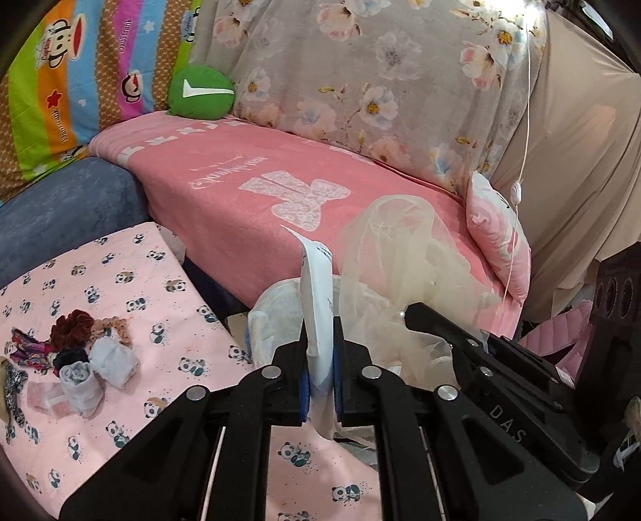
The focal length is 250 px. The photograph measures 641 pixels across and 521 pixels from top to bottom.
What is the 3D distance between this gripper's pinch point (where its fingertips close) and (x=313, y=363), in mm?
43

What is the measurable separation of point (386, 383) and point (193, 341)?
11.98 inches

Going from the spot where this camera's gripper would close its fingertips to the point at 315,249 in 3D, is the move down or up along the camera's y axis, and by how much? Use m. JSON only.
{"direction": "up", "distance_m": 0.040}

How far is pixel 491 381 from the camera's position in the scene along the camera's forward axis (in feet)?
0.23

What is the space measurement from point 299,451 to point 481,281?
0.59m

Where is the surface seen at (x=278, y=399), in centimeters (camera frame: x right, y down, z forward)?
(-1.4, 4.5, 7.0)

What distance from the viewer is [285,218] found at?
0.49 meters

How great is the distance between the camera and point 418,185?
918mm

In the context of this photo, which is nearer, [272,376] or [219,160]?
[272,376]

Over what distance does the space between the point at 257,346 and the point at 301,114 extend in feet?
3.31

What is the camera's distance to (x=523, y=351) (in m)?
0.11

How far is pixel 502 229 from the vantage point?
57.5 centimetres

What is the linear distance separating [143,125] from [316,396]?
116.7 cm

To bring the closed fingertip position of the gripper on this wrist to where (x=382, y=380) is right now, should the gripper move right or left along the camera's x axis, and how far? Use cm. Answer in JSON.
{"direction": "right", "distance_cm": 2.1}

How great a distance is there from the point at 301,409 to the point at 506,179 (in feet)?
3.46

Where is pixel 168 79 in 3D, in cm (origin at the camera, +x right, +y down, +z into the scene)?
(-74.1, -87.5, 77.1)

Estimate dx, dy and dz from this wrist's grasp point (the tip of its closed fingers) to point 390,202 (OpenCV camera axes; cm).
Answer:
(5.0, -7.6, 3.9)

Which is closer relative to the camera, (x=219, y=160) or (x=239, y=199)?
(x=239, y=199)

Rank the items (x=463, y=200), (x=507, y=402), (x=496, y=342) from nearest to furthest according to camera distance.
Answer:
1. (x=507, y=402)
2. (x=496, y=342)
3. (x=463, y=200)

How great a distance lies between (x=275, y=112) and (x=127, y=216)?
0.80m

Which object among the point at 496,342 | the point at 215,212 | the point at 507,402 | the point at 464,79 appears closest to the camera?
the point at 507,402

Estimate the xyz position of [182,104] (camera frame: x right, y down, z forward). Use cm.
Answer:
(-67.3, -75.2, 87.5)

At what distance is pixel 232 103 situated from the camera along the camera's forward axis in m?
1.02

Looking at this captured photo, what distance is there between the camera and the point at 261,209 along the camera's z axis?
1.621ft

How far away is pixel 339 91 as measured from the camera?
0.83 meters

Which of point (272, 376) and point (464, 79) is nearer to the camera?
point (272, 376)

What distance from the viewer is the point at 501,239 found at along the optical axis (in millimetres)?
580
